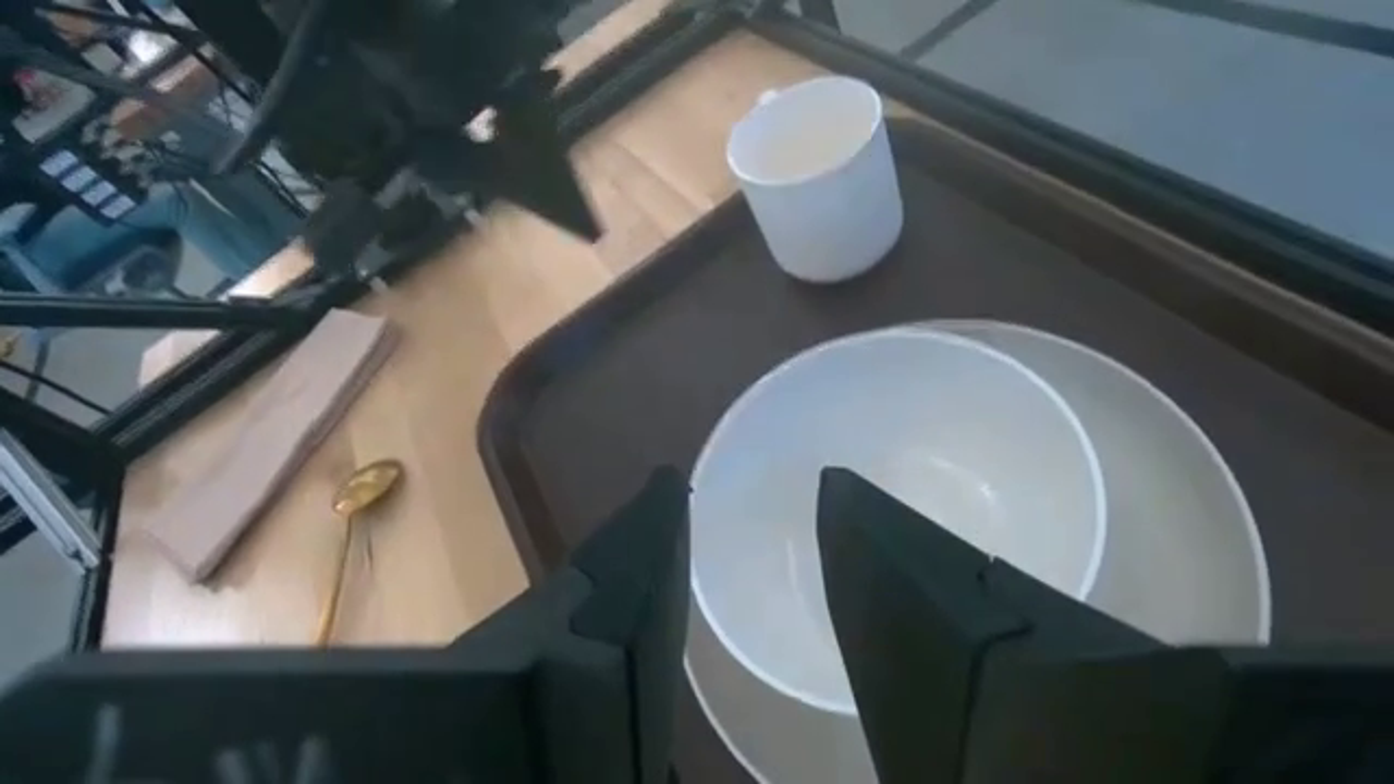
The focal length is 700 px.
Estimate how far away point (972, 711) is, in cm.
5.9
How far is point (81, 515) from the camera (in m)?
0.62
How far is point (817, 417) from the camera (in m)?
0.31
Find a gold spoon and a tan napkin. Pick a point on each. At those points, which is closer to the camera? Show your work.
Gold spoon: at (371, 482), depth ≈ 48.4 cm
Tan napkin: at (321, 377), depth ≈ 58.7 cm
Comparison: 48.4 < 58.7
Answer: gold spoon
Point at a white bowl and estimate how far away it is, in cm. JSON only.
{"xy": [911, 406], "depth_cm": 30.7}
